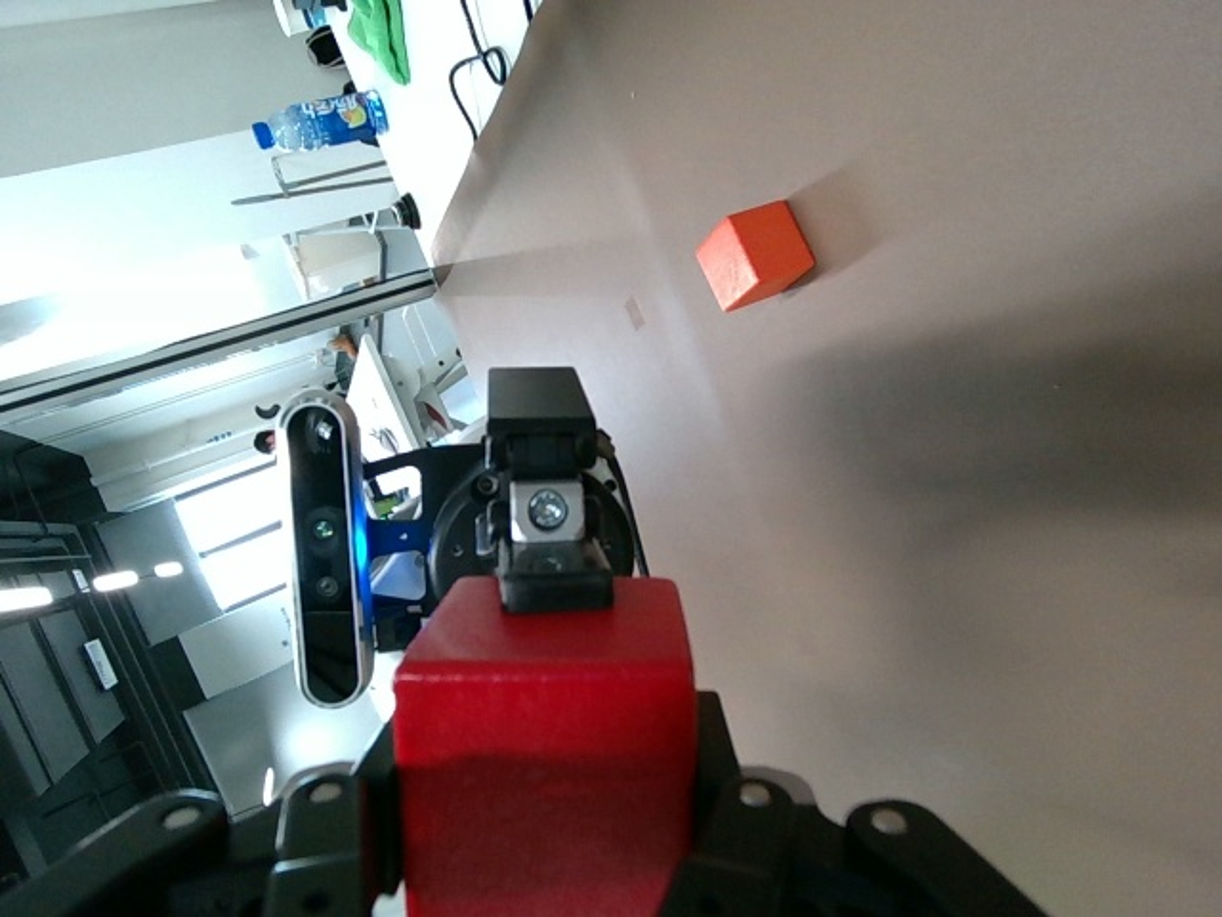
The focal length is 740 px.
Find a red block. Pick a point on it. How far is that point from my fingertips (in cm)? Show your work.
Where the fingertips would meet: pixel (567, 730), depth ≈ 16.4 cm
Red block: pixel (545, 726), depth ≈ 12.1 cm
Forward = object depth − fingertip depth = 12.1 − 16.4 = -4.3 cm
Right of the fingertips ≈ -0.1 cm
Down from the fingertips ≈ -1.6 cm
Straight-line distance = √(forward² + right² + down²) = √((-4.3)² + (-0.1)² + (-1.6)²) = 4.6 cm
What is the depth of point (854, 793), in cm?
69.5
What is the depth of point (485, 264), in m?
1.071
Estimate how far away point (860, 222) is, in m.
0.443
